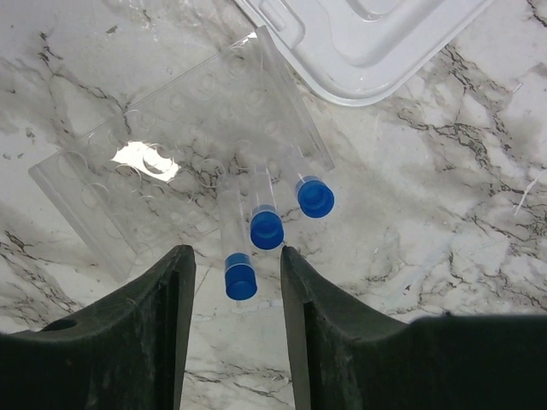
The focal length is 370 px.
In a coordinate system for this image where y increases upward, would the lid @ (355, 44) get a lower y value than the blue cap @ (314, 196)?
no
If the screen darkens row by row starting at the bottom, which of the lid @ (355, 44) or the blue cap @ (314, 196) goes dark first?
the blue cap
